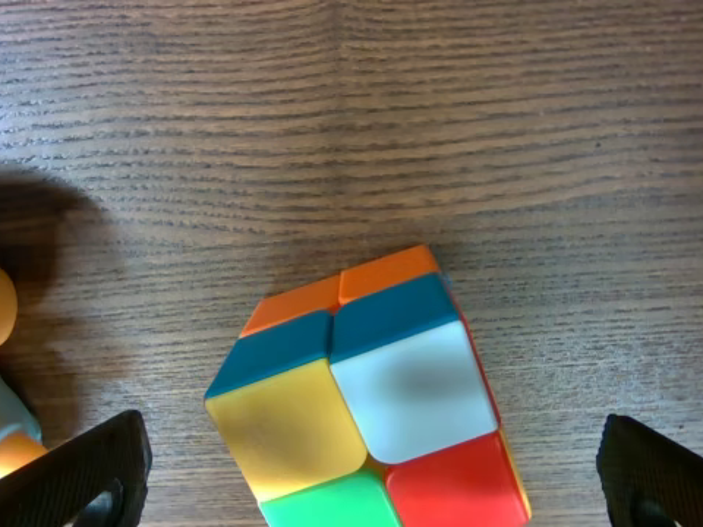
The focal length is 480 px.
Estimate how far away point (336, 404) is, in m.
0.09
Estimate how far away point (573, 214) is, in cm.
13.0
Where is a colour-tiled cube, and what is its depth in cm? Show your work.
Pixel: (350, 407)
Opposite edges: (239, 465), (483, 379)
Apparent size = √((483 − 239)² + (465 − 379)²) = 259 px
Actual size ≈ 5.0 cm
Distance from the camera = focal length × actual size ÷ apparent size = 480 × 5.0 ÷ 259 = 9.3 cm
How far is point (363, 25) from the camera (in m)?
0.12
